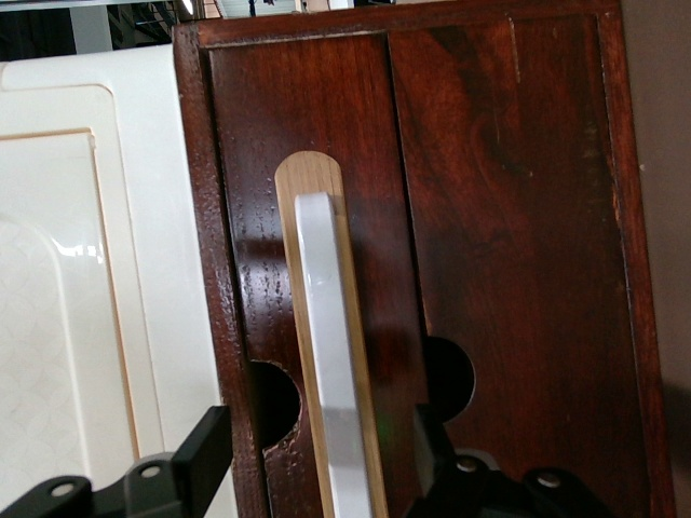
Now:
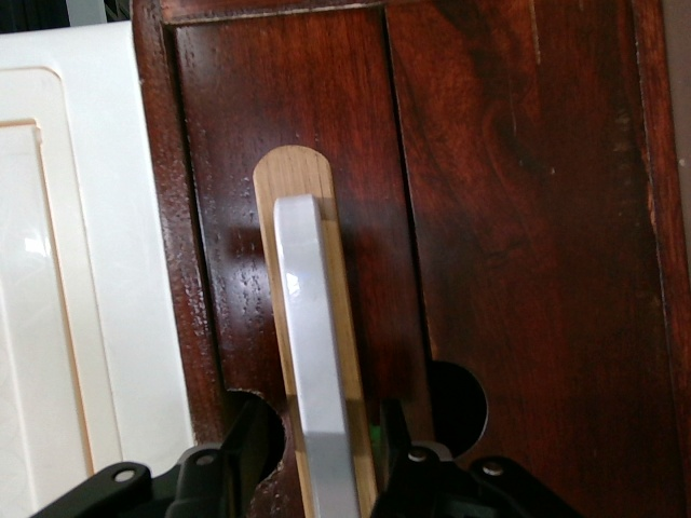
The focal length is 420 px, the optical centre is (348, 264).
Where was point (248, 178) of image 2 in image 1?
[270, 178]
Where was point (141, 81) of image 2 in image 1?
[180, 96]
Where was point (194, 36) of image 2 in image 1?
[225, 58]
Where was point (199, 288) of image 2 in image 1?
[227, 273]
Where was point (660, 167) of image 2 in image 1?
[623, 171]
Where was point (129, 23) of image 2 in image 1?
[170, 46]
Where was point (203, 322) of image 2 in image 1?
[230, 301]
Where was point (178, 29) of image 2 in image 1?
[211, 52]
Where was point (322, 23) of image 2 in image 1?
[334, 47]
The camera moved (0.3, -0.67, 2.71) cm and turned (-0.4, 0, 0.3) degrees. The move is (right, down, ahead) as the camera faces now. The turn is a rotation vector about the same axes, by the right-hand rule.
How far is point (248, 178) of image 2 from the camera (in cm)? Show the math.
Same point in image 1: (270, 178)
Lens distortion: small
Corrected for the turn = (270, 178) rotated by (0.4, 0, -0.3) degrees = (269, 175)
Parallax in x = 269 − 248 = 21 px
Pixels from centre = 269 − 348 = -79 px
Depth = (focal length × move right − pixels from centre × move ahead) ÷ parallax = (420 × 0.3 − (-79) × 2.71) ÷ 21 = (126 − (-214.09)) ÷ 21 = 340.09 ÷ 21 = 16.2 cm
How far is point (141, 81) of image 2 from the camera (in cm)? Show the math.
Same point in image 1: (180, 96)
Lens distortion: small
Corrected for the turn = (180, 96) rotated by (0.4, 0, -0.3) degrees = (179, 93)
Parallax in x = 179 − 141 = 38 px
Pixels from centre = 179 − 348 = -169 px
Depth = (focal length × move right − pixels from centre × move ahead) ÷ parallax = (420 × 0.3 − (-169) × 2.71) ÷ 38 = (126 − (-457.99)) ÷ 38 = 583.99 ÷ 38 = 15.4 cm
